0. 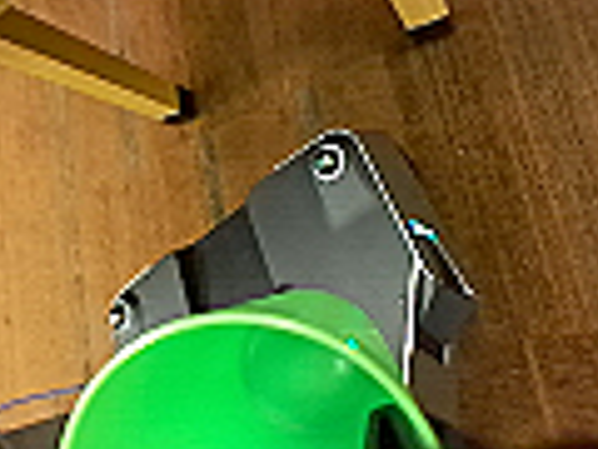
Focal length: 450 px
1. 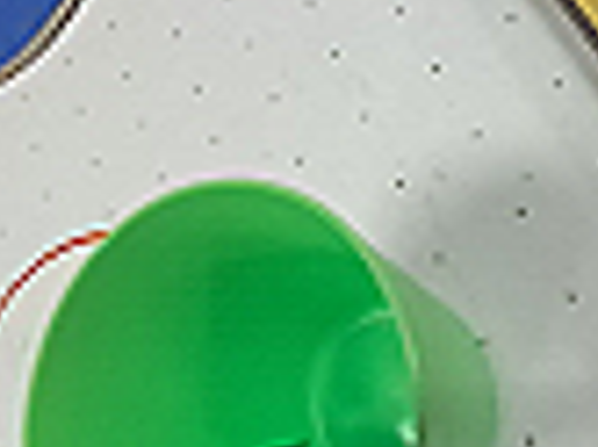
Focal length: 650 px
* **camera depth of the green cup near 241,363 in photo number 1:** 0.165 metres
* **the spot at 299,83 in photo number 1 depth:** 0.215 metres
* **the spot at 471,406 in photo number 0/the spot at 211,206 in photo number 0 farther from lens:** The spot at 211,206 in photo number 0
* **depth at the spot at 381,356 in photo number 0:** 0.145 metres
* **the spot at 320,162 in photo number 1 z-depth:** 0.203 metres
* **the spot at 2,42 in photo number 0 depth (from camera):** 0.824 metres
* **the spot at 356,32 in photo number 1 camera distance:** 0.206 metres
